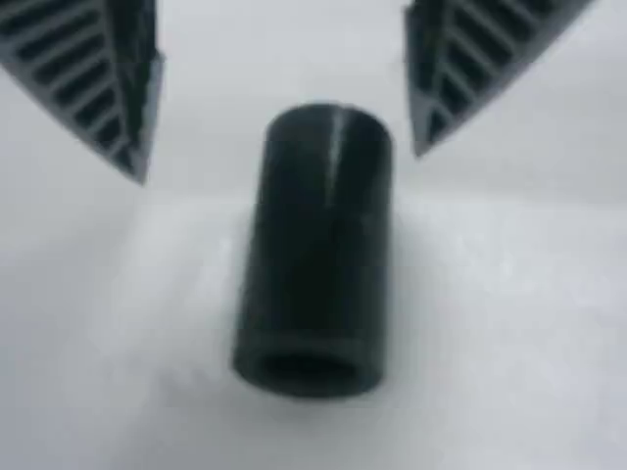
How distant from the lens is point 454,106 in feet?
0.349

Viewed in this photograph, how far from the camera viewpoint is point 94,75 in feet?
0.323

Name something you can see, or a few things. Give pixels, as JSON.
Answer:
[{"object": "black sleeve", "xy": [313, 255]}]
